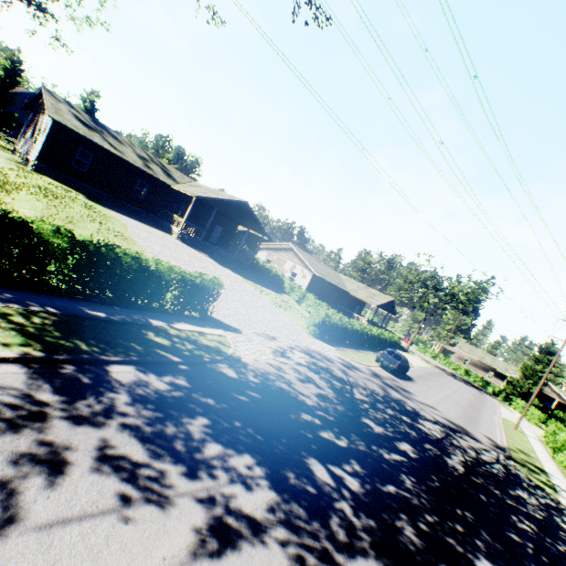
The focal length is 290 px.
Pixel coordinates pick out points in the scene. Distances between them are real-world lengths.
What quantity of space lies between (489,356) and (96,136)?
80762 mm

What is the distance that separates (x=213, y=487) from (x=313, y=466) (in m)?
2.77

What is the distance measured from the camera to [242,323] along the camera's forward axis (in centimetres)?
1576

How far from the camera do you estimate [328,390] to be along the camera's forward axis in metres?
12.2

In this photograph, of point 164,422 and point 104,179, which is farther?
point 104,179

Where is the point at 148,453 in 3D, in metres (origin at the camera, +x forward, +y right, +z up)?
(5.00, -2.28, -2.89)

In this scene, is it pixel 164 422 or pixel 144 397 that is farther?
pixel 144 397

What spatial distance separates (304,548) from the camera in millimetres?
4691

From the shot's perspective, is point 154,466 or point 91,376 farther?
point 91,376

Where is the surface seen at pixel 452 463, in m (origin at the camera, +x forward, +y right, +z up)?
(11.21, 6.54, -6.96)

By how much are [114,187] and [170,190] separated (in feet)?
16.9

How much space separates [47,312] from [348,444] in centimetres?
896

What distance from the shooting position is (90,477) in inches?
163

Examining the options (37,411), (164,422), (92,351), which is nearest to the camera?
(37,411)

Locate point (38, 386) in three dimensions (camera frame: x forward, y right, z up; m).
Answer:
(5.25, -4.34, -1.84)

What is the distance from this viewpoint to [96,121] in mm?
27323

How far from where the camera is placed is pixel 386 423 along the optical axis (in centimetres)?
1184

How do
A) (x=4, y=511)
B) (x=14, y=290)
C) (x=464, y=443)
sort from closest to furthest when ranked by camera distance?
1. (x=4, y=511)
2. (x=14, y=290)
3. (x=464, y=443)

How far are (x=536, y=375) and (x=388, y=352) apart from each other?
37.8 meters

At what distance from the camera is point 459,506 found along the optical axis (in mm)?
8305

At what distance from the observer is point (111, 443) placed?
4.82m

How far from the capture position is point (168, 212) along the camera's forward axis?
29051 millimetres

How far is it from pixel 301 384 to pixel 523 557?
739 centimetres
